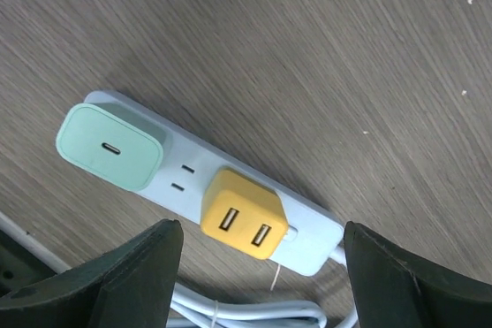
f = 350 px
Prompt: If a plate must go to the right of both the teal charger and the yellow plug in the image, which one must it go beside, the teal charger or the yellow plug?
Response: the yellow plug

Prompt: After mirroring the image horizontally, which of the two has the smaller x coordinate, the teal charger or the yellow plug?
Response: the yellow plug

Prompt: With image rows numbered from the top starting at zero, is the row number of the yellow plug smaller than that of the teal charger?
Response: no

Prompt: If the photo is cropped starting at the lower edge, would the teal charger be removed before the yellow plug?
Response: no

